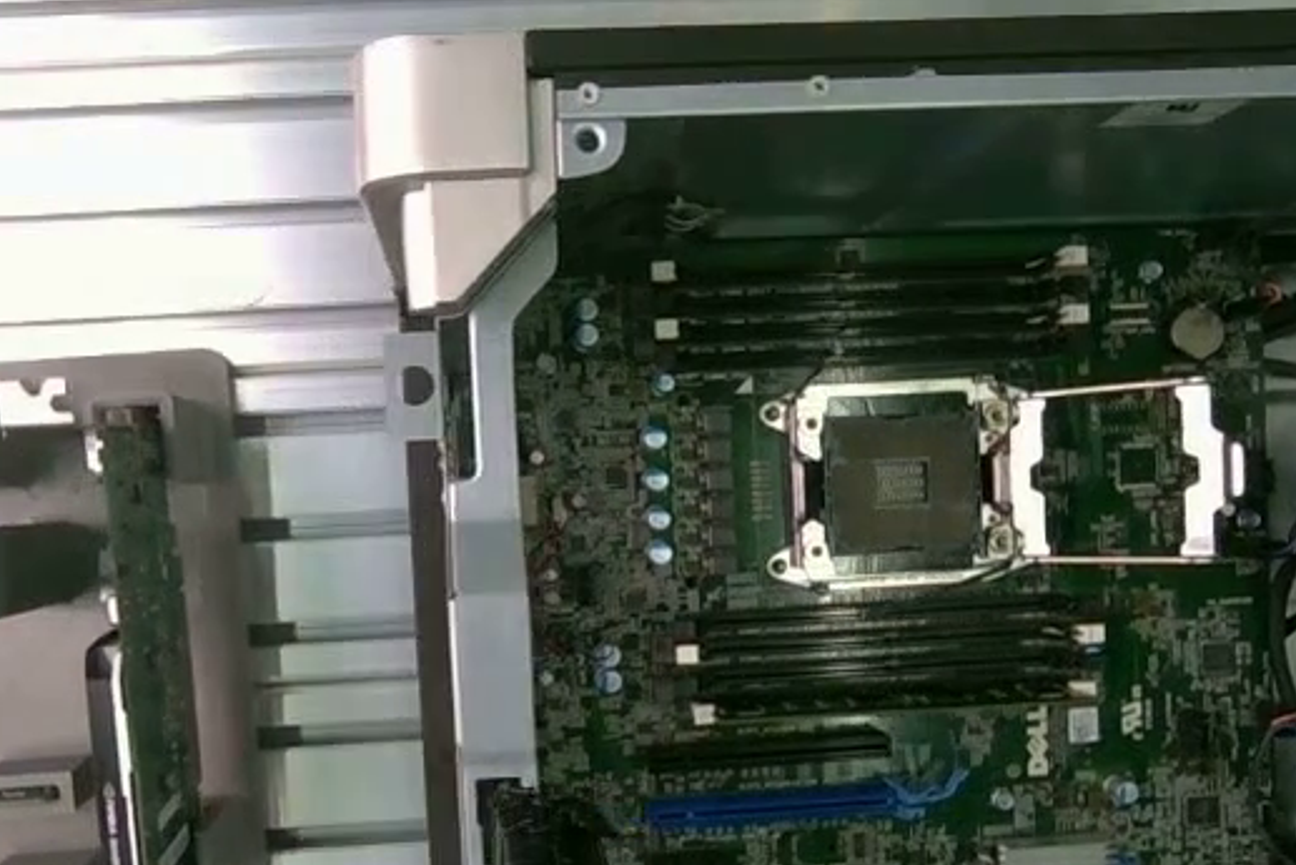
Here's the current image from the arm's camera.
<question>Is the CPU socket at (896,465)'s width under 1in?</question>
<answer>no</answer>
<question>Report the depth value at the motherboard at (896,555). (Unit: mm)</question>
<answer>From the lens, the motherboard at (896,555) is about 362mm away.</answer>
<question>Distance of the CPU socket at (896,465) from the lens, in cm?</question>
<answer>The CPU socket at (896,465) lies at roughly 36.1cm from the camera.</answer>
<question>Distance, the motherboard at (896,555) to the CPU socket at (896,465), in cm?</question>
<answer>The 3D distance between the motherboard at (896,555) and the CPU socket at (896,465) comes to 3.3cm.</answer>
